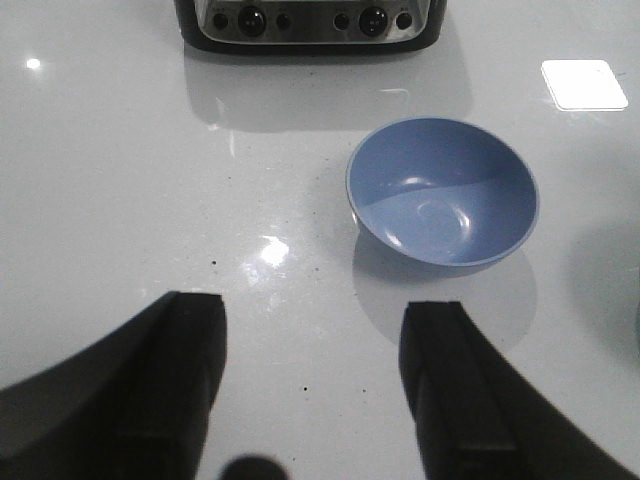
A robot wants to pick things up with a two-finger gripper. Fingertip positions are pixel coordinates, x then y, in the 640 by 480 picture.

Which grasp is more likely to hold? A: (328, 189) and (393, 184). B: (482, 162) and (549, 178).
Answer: A

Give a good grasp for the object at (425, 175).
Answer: [[454, 219], [556, 229]]

